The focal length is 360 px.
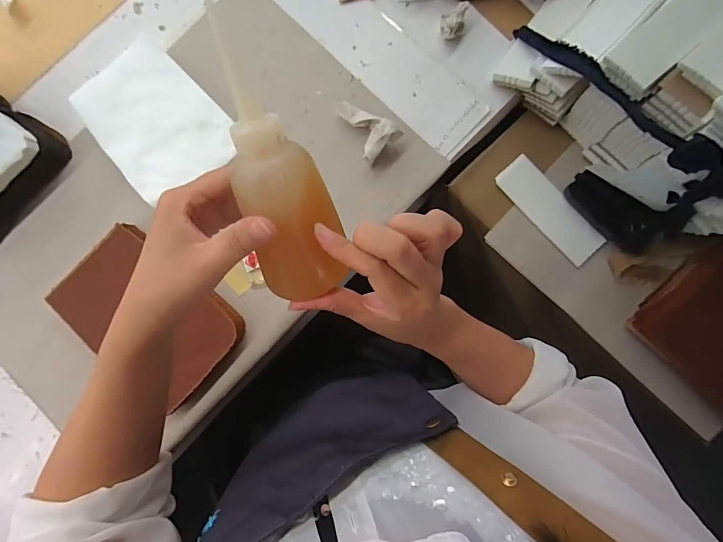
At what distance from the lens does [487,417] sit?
343 mm

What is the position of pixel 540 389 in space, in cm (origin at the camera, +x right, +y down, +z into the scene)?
(17.2, 11.4, 34.7)

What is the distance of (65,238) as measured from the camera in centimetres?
45.3

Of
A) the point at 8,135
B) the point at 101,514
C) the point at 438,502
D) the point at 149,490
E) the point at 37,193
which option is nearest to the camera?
the point at 438,502

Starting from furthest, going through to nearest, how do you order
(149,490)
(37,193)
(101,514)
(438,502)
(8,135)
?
(37,193) → (8,135) → (149,490) → (101,514) → (438,502)

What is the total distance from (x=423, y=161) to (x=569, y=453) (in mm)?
337

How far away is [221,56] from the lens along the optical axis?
0.45 metres

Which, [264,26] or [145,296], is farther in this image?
[264,26]

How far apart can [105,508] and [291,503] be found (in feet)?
0.50

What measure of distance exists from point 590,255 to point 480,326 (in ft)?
0.69

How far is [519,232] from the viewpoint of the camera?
0.46 m

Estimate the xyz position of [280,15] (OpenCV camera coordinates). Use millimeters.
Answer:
(-104, -330, 465)

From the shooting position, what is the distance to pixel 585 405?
334 mm

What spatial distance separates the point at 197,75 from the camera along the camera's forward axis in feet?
1.47

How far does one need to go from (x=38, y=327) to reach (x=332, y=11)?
543 mm

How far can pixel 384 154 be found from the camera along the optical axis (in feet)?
1.48

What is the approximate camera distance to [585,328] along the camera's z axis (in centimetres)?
47.3

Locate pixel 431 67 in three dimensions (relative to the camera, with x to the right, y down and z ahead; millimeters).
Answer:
(89, -262, 462)

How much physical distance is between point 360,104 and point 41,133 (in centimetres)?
39.0

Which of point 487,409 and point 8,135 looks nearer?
point 487,409

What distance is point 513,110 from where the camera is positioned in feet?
1.56

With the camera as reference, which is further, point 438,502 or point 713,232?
point 713,232

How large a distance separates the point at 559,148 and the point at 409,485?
1.468ft
